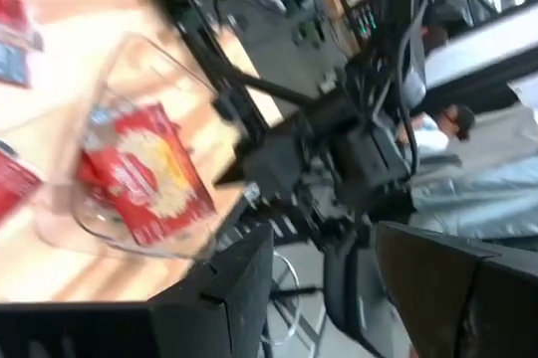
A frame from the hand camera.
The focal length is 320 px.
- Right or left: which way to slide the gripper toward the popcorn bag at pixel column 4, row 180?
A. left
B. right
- A. left
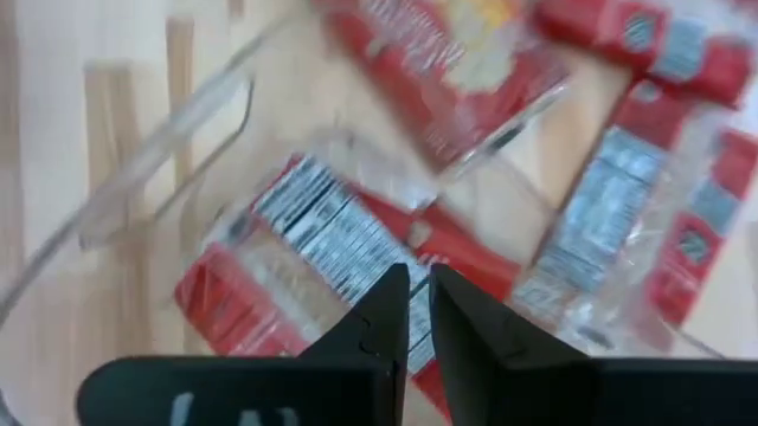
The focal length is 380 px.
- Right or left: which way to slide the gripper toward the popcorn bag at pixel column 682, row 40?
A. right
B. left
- A. right
